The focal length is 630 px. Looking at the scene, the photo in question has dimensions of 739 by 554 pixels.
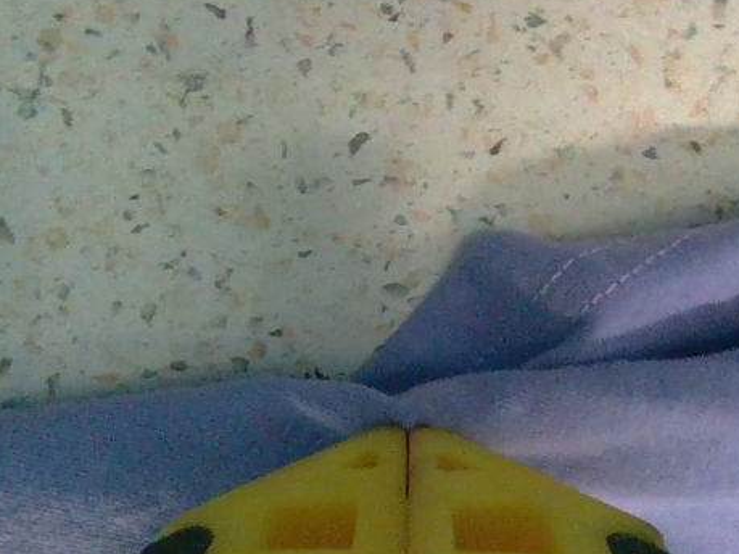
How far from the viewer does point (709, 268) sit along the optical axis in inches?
3.93

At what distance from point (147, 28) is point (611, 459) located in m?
0.101

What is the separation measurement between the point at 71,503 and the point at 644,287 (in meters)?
0.097

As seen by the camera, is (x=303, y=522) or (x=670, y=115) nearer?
(x=303, y=522)

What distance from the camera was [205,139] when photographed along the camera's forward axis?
0.102 meters

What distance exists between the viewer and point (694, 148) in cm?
10.8

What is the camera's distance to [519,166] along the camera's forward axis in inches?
4.19

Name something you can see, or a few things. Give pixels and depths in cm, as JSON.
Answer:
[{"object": "purple cloth", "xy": [657, 380], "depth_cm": 9.8}]

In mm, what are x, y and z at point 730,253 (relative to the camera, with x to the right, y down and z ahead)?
(59, -4, 100)

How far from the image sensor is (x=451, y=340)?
10.6cm

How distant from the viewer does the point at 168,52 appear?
0.100m

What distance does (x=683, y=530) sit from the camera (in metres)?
0.105

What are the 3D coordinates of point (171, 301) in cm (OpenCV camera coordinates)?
(-3.2, 0.4, 10.5)

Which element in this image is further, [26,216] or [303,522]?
[26,216]

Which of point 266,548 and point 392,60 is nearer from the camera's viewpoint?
point 266,548

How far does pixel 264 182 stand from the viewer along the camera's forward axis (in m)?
0.104

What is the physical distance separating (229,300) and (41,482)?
39mm
